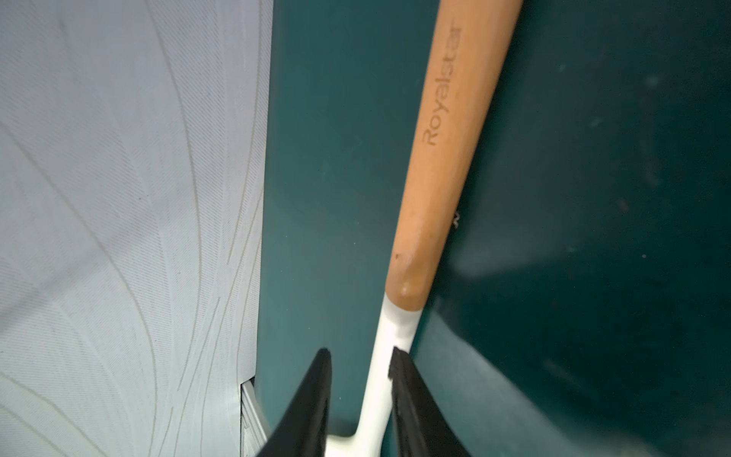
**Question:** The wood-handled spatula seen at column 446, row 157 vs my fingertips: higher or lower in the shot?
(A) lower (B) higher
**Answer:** B

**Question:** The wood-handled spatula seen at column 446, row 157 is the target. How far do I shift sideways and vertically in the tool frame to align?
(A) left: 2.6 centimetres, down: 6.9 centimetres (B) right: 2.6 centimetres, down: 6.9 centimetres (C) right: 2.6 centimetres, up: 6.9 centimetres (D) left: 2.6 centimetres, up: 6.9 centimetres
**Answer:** C

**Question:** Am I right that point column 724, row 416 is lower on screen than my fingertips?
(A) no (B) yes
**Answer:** B

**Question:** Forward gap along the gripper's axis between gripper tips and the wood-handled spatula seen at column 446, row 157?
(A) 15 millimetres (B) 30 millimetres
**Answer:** A

